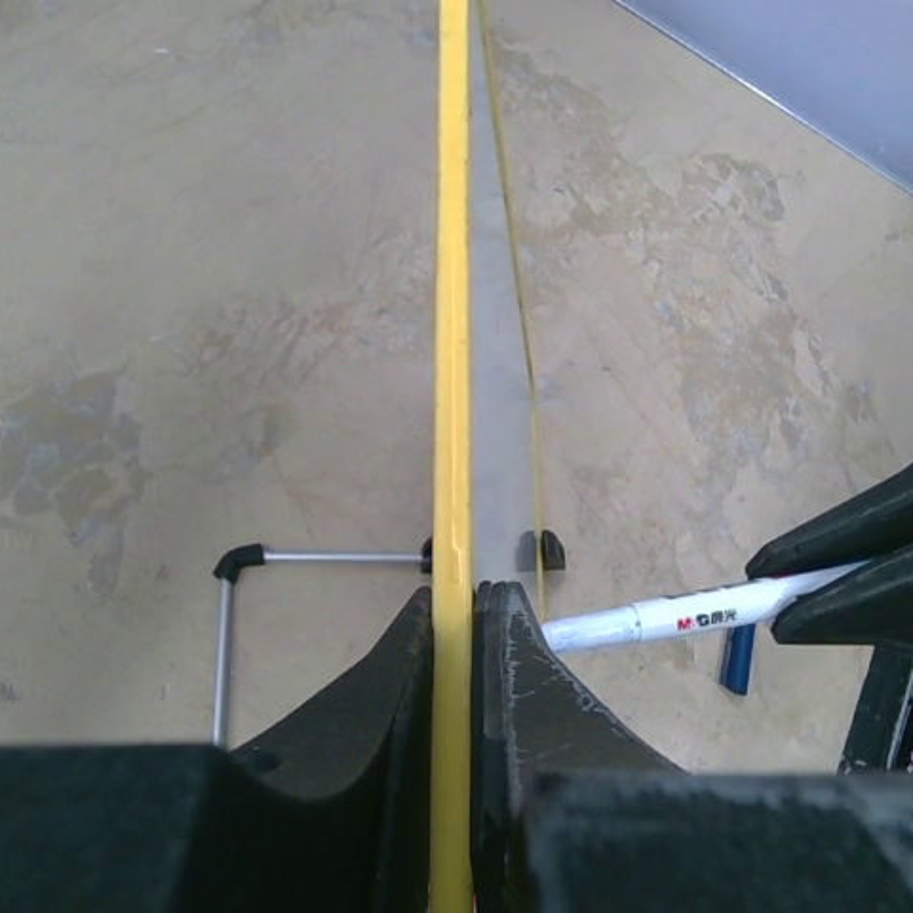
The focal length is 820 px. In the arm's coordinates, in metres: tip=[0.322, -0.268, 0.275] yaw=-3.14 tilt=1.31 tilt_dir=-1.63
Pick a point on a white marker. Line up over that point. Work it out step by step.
White marker: at (742, 603)
Going straight down, the gripper lands at: (472, 597)
Gap right in the image ≈ 0.070 m
Gap up in the image ≈ 0.013 m
Image right, in the arm's axes = (cos(yaw), sin(yaw)) = (cos(-3.14), sin(-3.14)) = (-1.000, -0.002)
Image up, in the arm's axes = (-sin(yaw), cos(yaw)) = (0.002, -1.000)
Move = gap right × image right + gap up × image up = 0.070 × (-1.000, -0.002) + 0.013 × (0.002, -1.000) = (-0.070, -0.013) m
New position = tip + move = (0.322, -0.268) + (-0.070, -0.013) = (0.252, -0.281) m
Distance to move = √((-0.070)² + (-0.013)²) = 0.071 m
Lined up to begin with (within 0.02 m)? 0.071 ≥ 0.02, so no
